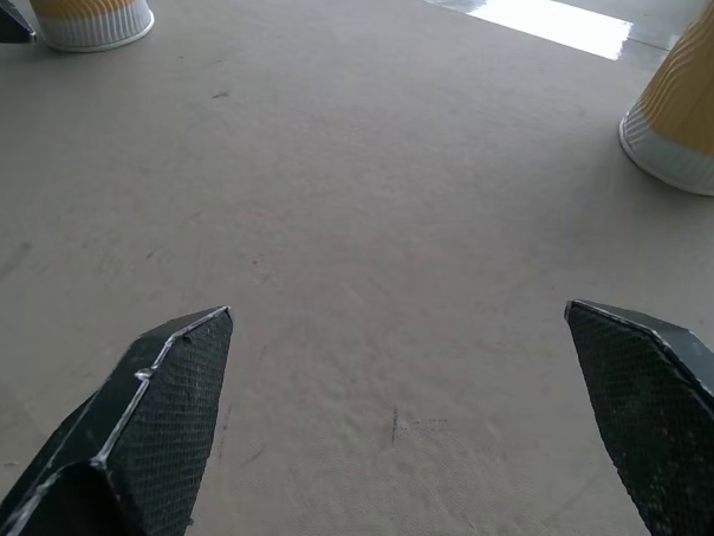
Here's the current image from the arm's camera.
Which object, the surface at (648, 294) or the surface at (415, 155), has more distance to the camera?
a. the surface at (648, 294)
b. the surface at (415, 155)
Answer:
b
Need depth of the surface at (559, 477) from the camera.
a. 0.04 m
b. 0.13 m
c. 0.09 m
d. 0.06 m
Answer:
b
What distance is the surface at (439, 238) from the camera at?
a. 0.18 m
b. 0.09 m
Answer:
a
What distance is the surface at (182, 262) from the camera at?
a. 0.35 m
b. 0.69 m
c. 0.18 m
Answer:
c
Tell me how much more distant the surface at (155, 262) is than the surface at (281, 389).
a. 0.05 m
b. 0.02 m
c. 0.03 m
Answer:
c
